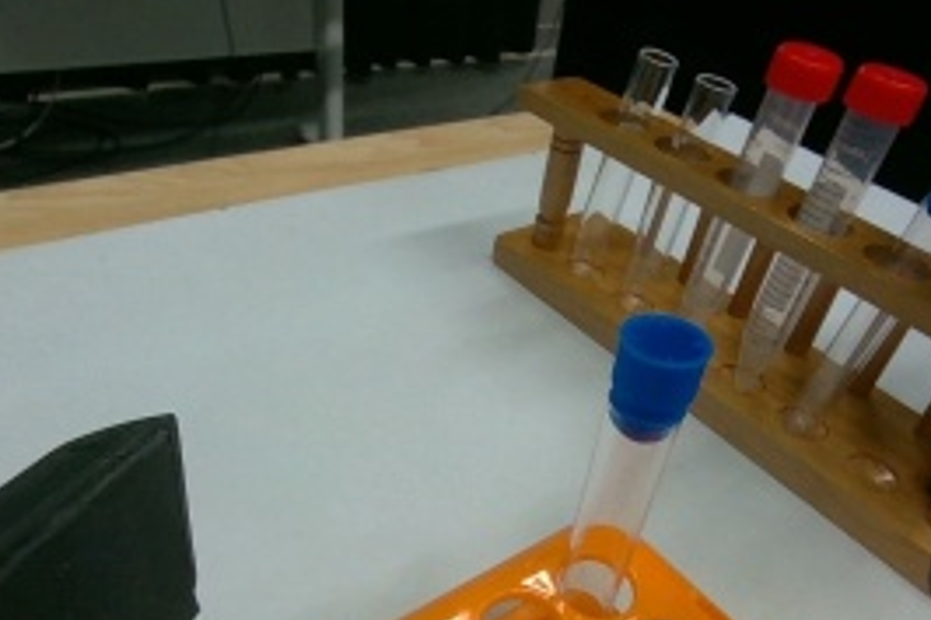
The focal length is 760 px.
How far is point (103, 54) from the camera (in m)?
1.470
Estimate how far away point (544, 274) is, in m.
0.344
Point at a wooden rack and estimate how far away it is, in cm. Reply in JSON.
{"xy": [869, 471], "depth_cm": 26.9}
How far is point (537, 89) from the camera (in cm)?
31.4
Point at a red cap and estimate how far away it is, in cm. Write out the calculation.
Pixel: (883, 92)
Edges: (853, 83), (919, 105)
Apparent size = √((919 − 853)² + (105 − 83)²) = 70 px
Actual size ≈ 2.0 cm
Depth = focal length × actual size ÷ apparent size = 760 × 2.0 ÷ 70 = 21.7 cm
